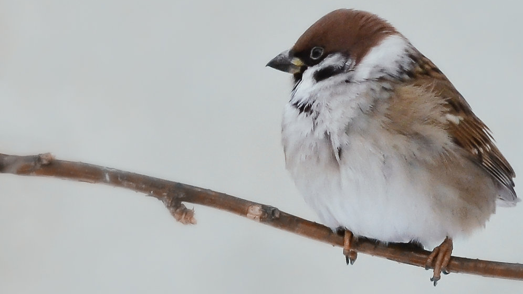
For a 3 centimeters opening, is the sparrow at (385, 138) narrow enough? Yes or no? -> No
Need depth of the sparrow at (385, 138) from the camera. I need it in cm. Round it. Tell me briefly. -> Somewhere near 34 centimeters.
